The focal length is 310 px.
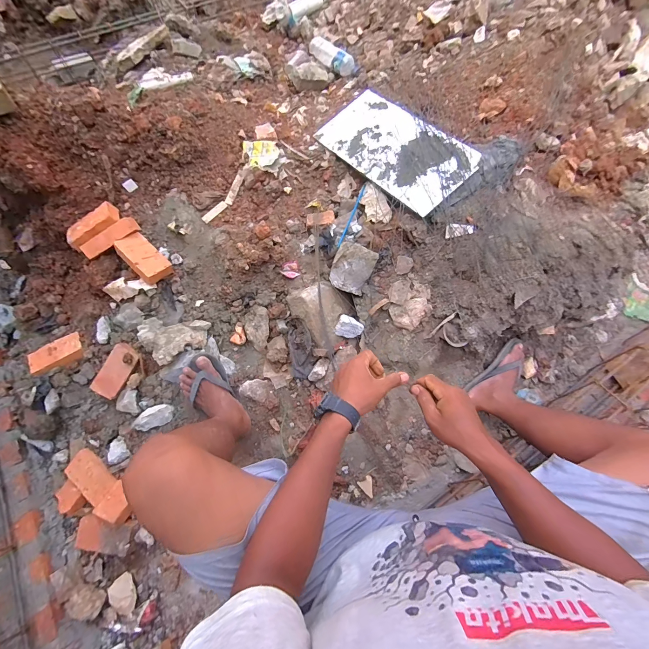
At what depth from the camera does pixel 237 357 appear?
2.999 feet

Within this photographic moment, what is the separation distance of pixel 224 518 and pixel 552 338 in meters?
1.110

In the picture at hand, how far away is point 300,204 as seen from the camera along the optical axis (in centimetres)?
99.0

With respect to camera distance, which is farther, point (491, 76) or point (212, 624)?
point (491, 76)

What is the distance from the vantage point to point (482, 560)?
310 millimetres

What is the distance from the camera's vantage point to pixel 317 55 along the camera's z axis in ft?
4.284

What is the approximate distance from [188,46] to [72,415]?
1.538m

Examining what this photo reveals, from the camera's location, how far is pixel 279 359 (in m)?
0.892

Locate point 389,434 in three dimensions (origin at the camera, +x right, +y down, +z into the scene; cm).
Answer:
(19.7, 33.1, 92.8)

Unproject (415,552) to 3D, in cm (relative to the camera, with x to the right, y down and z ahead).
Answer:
(11.1, 27.8, 37.6)

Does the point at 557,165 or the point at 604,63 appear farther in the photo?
the point at 604,63

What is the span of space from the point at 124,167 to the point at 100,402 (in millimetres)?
745

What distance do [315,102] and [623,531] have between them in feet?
4.979

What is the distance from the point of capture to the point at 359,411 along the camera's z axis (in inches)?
18.52

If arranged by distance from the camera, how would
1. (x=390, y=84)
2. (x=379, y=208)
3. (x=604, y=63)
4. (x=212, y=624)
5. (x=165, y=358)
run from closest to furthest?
(x=212, y=624) < (x=165, y=358) < (x=379, y=208) < (x=390, y=84) < (x=604, y=63)

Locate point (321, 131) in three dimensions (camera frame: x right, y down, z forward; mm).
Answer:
(-12, -670, 1068)

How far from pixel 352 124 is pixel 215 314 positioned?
2.534 ft

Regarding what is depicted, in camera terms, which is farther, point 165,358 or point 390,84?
point 390,84

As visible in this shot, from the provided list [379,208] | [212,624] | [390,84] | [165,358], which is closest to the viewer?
[212,624]

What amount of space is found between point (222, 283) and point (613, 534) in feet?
3.143

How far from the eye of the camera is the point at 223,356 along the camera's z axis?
899mm

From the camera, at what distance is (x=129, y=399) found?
3.003ft

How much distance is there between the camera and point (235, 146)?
3.345 feet
